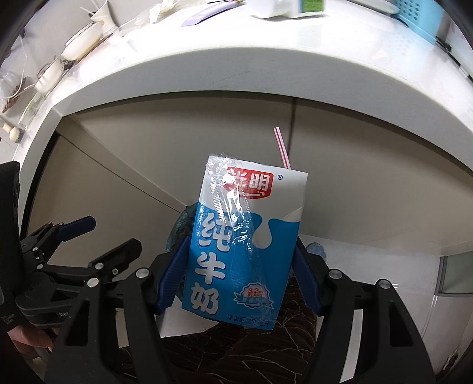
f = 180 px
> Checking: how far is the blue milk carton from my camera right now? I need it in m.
0.104
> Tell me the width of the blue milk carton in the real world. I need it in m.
0.060
